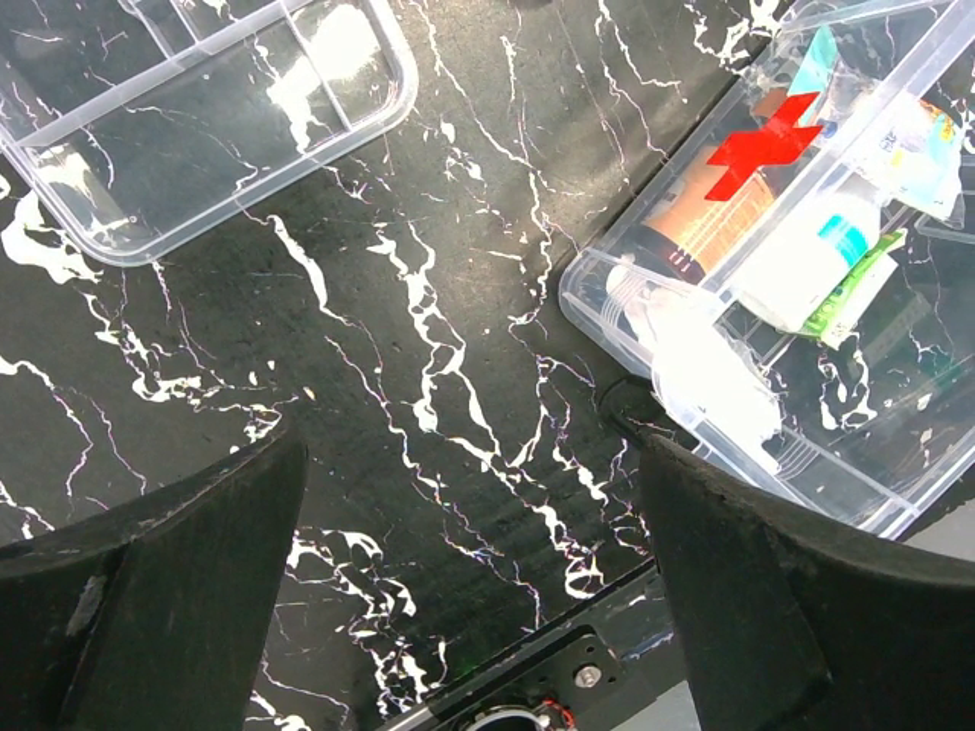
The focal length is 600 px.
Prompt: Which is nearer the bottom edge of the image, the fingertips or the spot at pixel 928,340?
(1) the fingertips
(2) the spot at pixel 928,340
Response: 1

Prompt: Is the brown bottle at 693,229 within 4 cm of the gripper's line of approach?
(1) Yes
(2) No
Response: 2

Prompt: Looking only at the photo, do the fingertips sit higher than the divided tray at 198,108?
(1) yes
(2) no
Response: 2

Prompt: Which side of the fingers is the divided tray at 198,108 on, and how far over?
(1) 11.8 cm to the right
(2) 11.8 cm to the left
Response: 2

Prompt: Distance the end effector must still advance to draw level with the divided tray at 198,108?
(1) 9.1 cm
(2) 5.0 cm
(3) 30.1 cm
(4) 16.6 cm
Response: 4

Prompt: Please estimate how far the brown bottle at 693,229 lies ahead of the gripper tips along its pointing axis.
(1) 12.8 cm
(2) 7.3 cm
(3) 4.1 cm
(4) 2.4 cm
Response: 1

